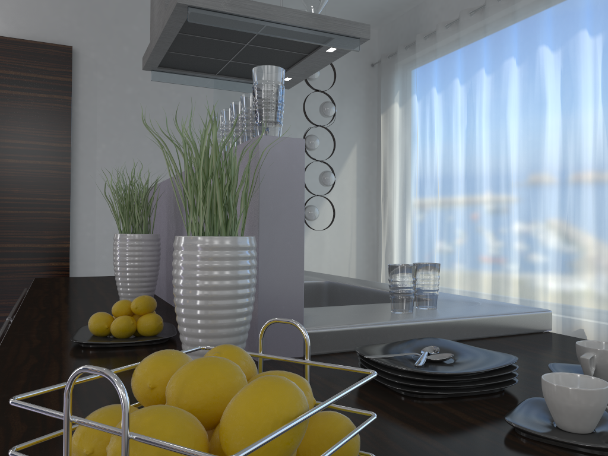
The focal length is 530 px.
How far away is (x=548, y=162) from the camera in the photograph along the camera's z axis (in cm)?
395

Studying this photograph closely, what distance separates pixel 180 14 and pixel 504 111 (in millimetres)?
3046

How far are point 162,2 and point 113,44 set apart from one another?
1.95 metres

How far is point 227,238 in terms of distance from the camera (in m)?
0.88

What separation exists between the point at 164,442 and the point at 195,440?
0.04 meters

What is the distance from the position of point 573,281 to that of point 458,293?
1.20 metres

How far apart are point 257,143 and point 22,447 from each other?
764 millimetres

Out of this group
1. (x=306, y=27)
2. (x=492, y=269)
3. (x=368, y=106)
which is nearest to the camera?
(x=306, y=27)

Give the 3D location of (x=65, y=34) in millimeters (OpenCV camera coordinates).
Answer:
(-1813, -1466, 3994)

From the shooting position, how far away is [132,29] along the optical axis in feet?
13.8

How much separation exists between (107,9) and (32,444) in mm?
4407

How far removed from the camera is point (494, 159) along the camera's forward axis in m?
4.39

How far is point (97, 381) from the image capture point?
0.89m

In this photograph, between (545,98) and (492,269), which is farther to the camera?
(492,269)

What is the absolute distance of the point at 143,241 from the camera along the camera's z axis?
65.5 inches

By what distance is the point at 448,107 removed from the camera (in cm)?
494

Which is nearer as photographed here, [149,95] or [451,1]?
[149,95]

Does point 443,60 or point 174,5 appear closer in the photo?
point 174,5

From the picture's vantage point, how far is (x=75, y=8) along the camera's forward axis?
4.03 meters

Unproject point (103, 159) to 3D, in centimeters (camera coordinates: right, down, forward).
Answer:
(-156, -53, 411)

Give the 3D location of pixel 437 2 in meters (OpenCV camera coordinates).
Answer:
(1.32, -2.23, 5.22)

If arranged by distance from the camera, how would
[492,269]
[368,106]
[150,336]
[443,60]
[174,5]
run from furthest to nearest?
1. [368,106]
2. [443,60]
3. [492,269]
4. [174,5]
5. [150,336]

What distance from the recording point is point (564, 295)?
12.4ft
